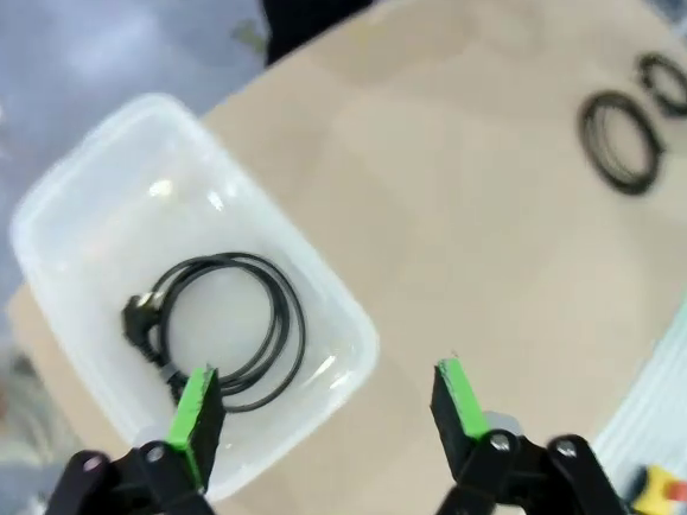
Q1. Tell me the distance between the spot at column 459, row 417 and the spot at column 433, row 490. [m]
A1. 0.356

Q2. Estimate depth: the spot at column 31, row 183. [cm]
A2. 139.4

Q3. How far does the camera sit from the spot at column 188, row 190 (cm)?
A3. 45.3

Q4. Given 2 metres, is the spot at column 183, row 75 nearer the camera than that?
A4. Yep

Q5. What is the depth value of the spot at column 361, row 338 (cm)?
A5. 32.9

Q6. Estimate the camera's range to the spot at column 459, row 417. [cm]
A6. 11.2

